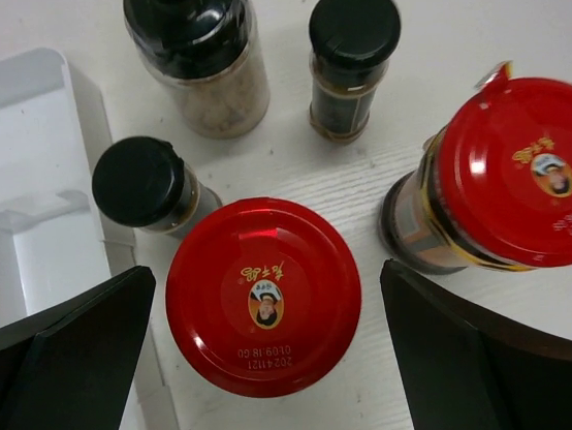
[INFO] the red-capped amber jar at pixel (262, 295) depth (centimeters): 13
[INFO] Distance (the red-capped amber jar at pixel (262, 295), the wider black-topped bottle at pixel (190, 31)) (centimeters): 12
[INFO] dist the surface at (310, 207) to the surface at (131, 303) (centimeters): 16
